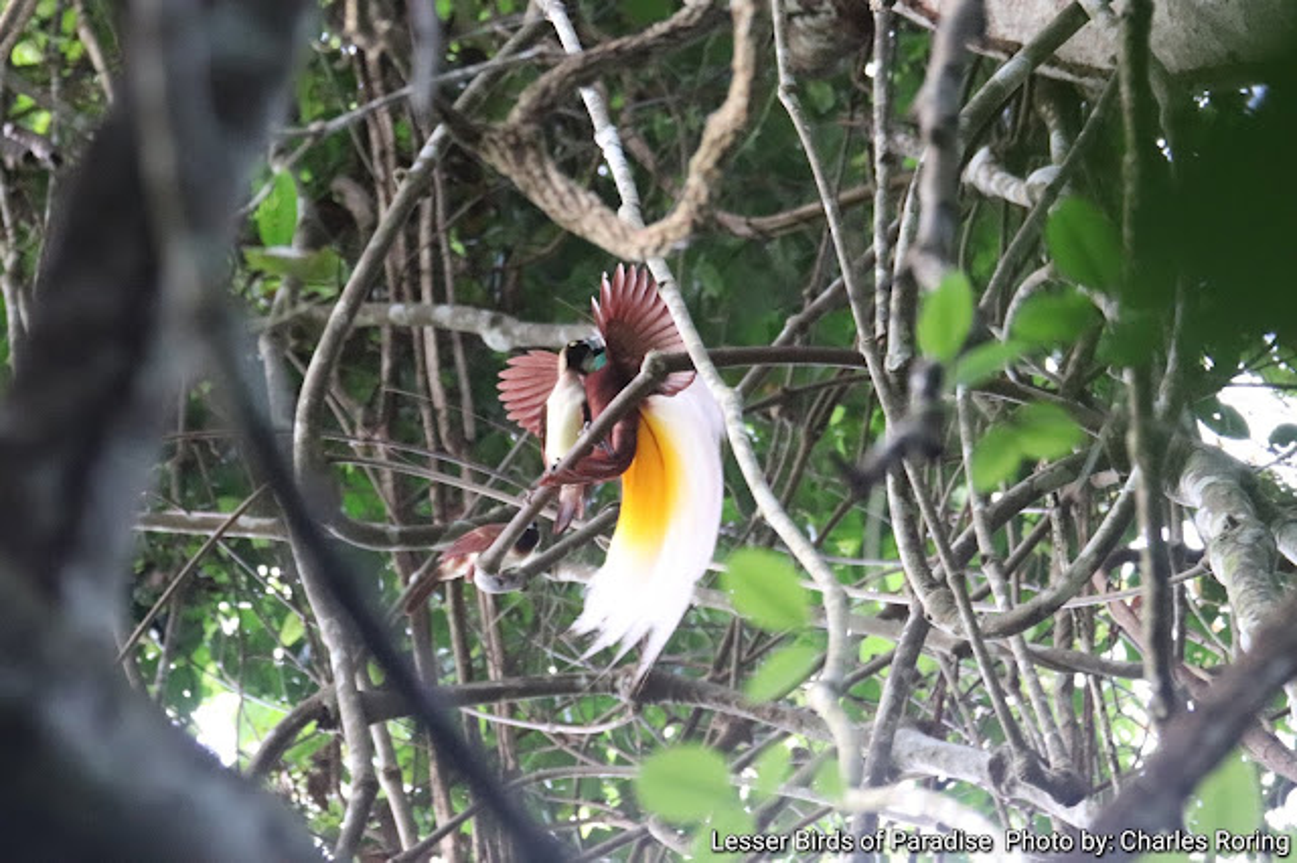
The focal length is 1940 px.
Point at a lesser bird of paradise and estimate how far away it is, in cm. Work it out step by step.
Pixel: (639, 456)
Opposite edges: (606, 278), (647, 671)
Apparent size = sqrt((647 - 606)**2 + (671 - 278)**2) = 395 px
Actual size ~ 43.1 cm
Depth = focal length * actual size / apparent size = 1940 * 43.1 / 395 = 211.7 cm
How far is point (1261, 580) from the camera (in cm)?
164.8
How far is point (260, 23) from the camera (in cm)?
110.2
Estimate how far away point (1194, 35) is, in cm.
181.4
